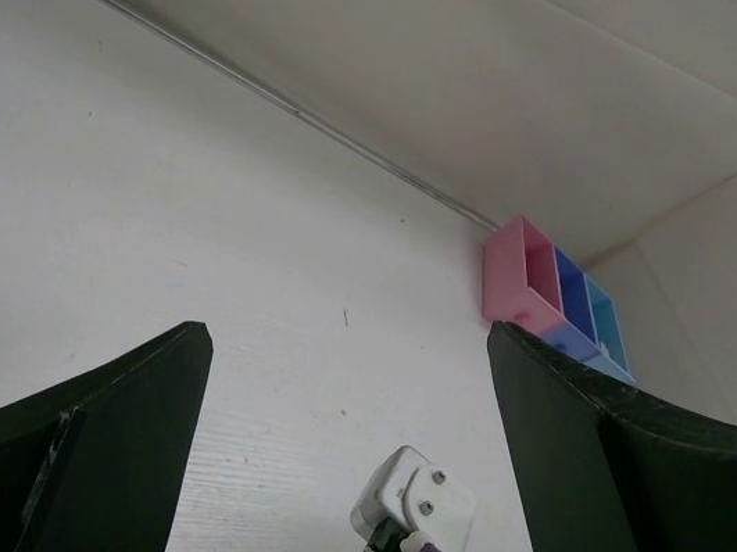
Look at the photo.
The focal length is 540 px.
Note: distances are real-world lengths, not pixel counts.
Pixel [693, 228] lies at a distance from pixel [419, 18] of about 23.1 inches.
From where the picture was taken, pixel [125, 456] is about 3.7 inches away.
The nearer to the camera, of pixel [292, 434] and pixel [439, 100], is pixel [292, 434].
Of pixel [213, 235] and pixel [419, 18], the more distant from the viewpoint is pixel [419, 18].
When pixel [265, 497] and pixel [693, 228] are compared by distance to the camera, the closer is pixel [265, 497].
